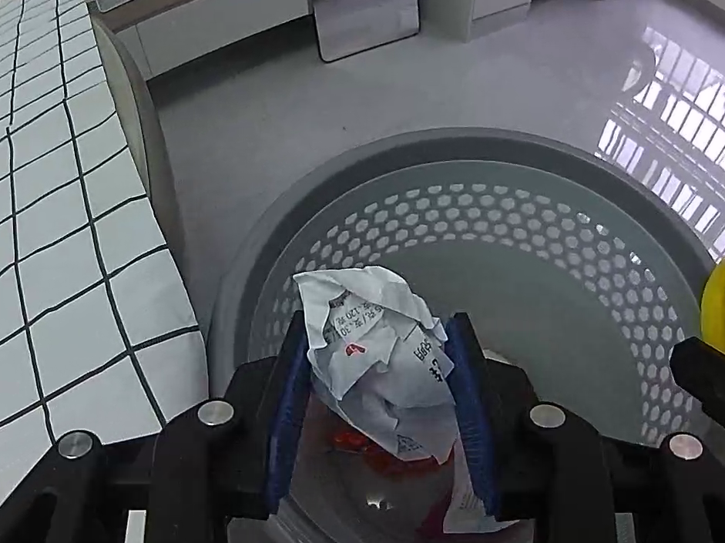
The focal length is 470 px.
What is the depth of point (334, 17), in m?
1.464
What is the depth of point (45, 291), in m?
0.170
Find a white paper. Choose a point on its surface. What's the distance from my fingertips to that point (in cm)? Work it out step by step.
Where the fingertips would meet: at (379, 329), depth ≈ 13.1 cm
White paper: at (380, 363), depth ≈ 10.3 cm
Forward = object depth − fingertip depth = 10.3 − 13.1 = -2.8 cm
Right of the fingertips ≈ 0.0 cm
Down from the fingertips ≈ 0.1 cm
Straight-line distance = √(forward² + right² + down²) = √((-2.8)² + 0.0² + 0.1²) = 2.8 cm
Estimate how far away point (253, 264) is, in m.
0.211
